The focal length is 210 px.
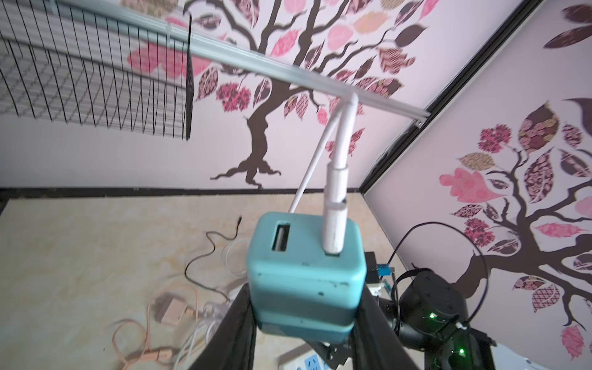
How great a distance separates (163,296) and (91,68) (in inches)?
17.61

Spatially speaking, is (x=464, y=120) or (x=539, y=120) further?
(x=464, y=120)

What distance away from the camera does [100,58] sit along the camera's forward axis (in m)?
0.375

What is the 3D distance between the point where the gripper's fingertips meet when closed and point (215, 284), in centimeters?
50.6

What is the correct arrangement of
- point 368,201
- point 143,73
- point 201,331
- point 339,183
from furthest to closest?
point 368,201
point 201,331
point 143,73
point 339,183

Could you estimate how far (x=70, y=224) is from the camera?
467mm

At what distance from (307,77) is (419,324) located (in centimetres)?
48.9

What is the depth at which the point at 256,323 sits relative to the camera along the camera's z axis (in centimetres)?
8.5

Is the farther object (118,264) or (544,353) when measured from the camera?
(544,353)

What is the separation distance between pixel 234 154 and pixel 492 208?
2.738ft

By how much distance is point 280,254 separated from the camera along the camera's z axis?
0.068 meters

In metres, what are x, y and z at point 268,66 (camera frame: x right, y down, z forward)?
(-0.069, -0.224, 0.452)

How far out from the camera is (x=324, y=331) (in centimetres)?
7.7

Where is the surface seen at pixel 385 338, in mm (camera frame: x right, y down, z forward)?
(26, 46, 62)

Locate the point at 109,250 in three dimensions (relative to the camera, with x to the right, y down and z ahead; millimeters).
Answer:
(-429, 158, 466)

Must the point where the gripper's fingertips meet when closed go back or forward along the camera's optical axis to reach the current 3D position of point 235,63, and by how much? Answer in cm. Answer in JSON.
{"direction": "forward", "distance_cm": 33.2}

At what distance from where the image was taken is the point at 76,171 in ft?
1.648

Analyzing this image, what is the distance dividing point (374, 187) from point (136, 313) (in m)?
0.969

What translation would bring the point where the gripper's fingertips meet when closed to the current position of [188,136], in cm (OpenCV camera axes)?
(-17.6, -11.0, 23.6)

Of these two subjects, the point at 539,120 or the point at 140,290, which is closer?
the point at 140,290

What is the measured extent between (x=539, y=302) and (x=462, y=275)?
17.7 cm

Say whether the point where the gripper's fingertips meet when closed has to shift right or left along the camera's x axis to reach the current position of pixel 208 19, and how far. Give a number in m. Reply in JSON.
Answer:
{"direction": "left", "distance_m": 0.171}

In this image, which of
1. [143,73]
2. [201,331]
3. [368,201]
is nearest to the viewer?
[143,73]

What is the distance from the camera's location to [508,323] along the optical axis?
62.1cm

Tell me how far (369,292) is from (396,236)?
0.971 m

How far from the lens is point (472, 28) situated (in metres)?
0.603

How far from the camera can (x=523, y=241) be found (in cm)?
59.8
